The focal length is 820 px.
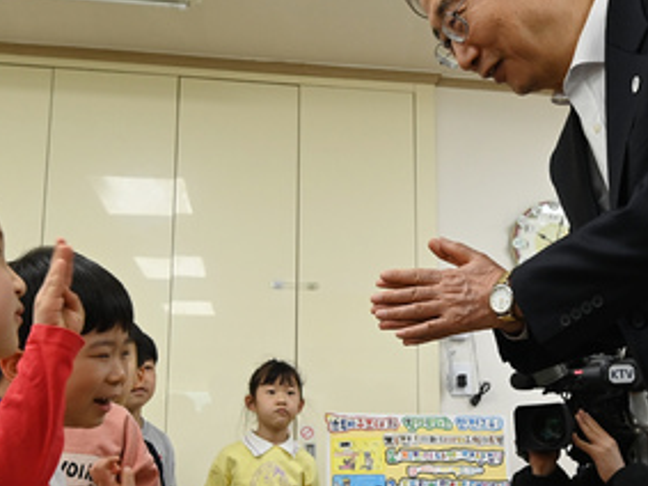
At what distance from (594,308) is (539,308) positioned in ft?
0.18

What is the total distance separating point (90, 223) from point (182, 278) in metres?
0.42

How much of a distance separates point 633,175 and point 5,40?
3207 millimetres

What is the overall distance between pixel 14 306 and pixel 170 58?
2941 millimetres

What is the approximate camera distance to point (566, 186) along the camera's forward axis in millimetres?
1109

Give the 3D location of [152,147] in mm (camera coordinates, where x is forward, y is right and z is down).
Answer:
(3530, -686, -367)

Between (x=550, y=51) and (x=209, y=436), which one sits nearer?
(x=550, y=51)

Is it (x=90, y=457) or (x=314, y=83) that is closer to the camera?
(x=90, y=457)

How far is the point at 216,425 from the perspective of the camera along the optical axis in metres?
3.17

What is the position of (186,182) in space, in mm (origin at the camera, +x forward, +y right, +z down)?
(3493, -547, -229)

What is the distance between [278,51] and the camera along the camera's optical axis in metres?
3.60

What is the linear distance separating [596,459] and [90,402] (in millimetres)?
1023

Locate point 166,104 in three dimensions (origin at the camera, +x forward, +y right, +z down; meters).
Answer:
(3.60, -0.64, -0.55)

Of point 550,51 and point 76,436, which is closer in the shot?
point 550,51

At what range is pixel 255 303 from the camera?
3351mm

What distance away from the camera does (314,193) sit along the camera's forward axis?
11.5 feet

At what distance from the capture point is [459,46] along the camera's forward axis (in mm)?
1200

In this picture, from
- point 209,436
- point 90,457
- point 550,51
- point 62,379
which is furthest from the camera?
point 209,436

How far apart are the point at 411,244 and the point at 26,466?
2683mm

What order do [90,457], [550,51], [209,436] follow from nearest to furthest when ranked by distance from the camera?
[550,51], [90,457], [209,436]

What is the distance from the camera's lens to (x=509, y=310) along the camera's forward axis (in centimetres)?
84

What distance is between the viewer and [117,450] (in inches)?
62.1

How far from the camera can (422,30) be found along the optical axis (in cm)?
337
